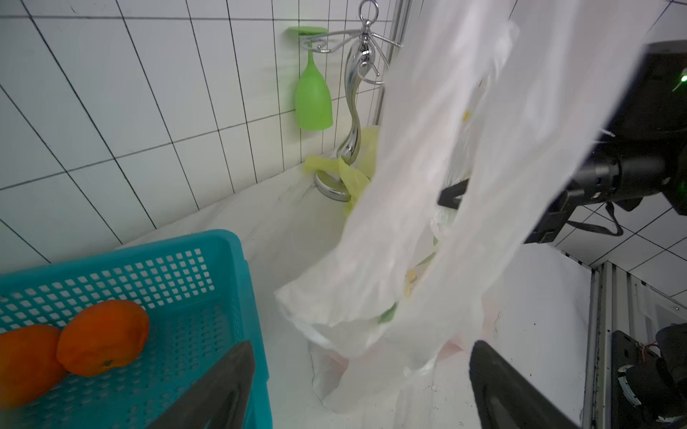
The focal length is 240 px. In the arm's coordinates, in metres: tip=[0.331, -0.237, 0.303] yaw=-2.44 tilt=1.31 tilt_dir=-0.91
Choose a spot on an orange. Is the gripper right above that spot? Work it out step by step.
Orange: at (103, 337)
Going straight down, the gripper lands: below the image
Gap right in the image ≈ -0.248 m
Gap up in the image ≈ 0.074 m
Image right, in the arm's axes = (cos(yaw), sin(yaw)) = (cos(-2.44), sin(-2.44)) = (-0.764, -0.645)
Image up, in the arm's axes = (-sin(yaw), cos(yaw)) = (0.645, -0.764)
Move = gap right × image right + gap up × image up = -0.248 × (-0.764, -0.645) + 0.074 × (0.645, -0.764) = (0.237, 0.103) m
New position = tip + move = (0.331, -0.237) + (0.237, 0.103) = (0.568, -0.134) m
Length of the move = √(0.237² + 0.103²) = 0.258 m
Lined up (within 0.02 m)? 0.258 ≥ 0.02, so no
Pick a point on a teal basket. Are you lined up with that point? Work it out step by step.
Teal basket: at (184, 277)
Going straight down, the gripper lands: below the image
Gap right in the image ≈ -0.211 m
Gap up in the image ≈ 0.159 m
Image right, in the arm's axes = (cos(yaw), sin(yaw)) = (cos(-2.44), sin(-2.44)) = (-0.764, -0.645)
Image up, in the arm's axes = (-sin(yaw), cos(yaw)) = (0.645, -0.764)
Move = gap right × image right + gap up × image up = -0.211 × (-0.764, -0.645) + 0.159 × (0.645, -0.764) = (0.264, 0.015) m
New position = tip + move = (0.331, -0.237) + (0.264, 0.015) = (0.595, -0.222) m
Length of the move = √(0.264² + 0.015²) = 0.264 m
Lined up (within 0.02 m)? 0.264 ≥ 0.02, so no
